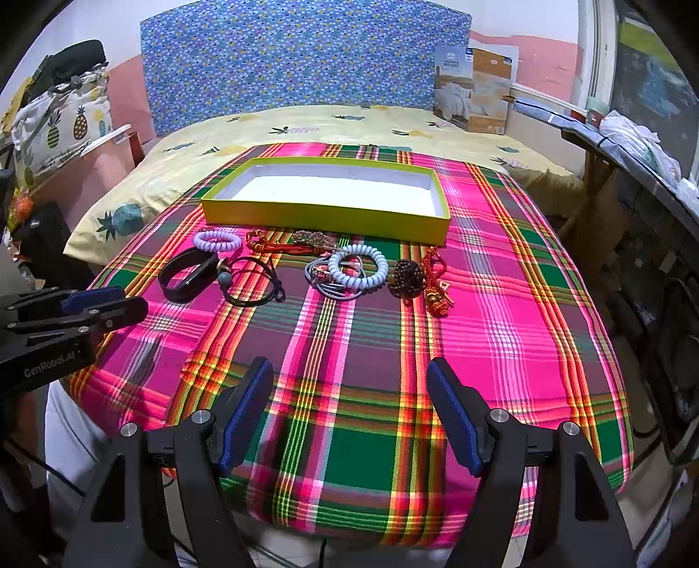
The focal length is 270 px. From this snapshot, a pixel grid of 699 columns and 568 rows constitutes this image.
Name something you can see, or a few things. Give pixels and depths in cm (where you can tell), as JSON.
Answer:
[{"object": "shallow yellow box", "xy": [326, 219], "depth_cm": 26.4}, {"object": "lilac coil bracelet", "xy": [217, 240]}, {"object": "pale-blue coil bracelet", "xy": [358, 271]}, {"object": "black band", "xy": [186, 275]}, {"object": "pineapple-print bed", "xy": [306, 127], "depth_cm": 95.4}, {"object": "plaid tablecloth", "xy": [350, 350], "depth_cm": 17.9}]

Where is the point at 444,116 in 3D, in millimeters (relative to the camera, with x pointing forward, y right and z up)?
(1305, 592, 1077)

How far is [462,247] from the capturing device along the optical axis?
271mm

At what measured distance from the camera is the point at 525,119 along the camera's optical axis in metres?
1.01

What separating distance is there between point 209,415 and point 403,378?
12.2 centimetres

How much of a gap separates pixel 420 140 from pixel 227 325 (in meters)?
0.95

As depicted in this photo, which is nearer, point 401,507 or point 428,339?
point 401,507

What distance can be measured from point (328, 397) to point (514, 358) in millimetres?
142

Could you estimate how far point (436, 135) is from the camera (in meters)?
0.95

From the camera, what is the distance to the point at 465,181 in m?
0.40

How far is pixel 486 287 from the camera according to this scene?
0.23 m

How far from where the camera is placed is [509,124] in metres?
1.14

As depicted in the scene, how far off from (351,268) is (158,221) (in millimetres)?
283

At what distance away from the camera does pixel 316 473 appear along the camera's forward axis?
0.12 metres

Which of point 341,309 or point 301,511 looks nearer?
point 301,511

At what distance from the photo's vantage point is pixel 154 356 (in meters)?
0.16

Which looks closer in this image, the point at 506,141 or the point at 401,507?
the point at 401,507

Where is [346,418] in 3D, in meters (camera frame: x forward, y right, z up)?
(0.144, -0.001, -0.073)
